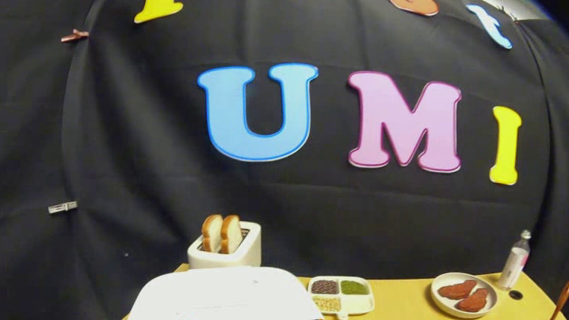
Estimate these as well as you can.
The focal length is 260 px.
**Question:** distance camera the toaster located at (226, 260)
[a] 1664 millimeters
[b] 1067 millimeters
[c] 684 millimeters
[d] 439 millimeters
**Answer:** d

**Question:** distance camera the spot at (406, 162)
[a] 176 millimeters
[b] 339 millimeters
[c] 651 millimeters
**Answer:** c

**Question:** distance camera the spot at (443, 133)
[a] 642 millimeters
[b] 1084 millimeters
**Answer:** a

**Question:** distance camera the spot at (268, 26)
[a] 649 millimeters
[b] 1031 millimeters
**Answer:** a

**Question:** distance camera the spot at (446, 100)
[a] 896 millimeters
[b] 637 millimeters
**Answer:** b

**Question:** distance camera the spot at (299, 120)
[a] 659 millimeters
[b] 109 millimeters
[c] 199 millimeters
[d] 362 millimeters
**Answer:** a

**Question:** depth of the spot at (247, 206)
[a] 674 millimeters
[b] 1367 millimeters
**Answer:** a

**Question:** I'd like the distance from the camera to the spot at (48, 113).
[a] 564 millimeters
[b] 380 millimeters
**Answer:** a

